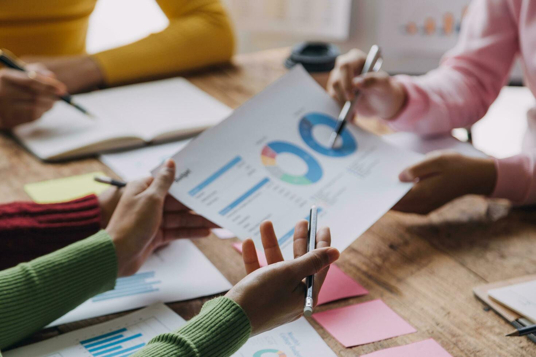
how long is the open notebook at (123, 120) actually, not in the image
31.9 cm end to end.
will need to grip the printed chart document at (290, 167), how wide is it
The printed chart document at (290, 167): about 22.7 cm.
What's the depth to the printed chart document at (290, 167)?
Somewhere near 100.5 cm.
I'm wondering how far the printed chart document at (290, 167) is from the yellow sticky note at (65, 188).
roughly 30.9 cm
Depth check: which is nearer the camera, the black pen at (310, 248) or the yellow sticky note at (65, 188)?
Going with the black pen.
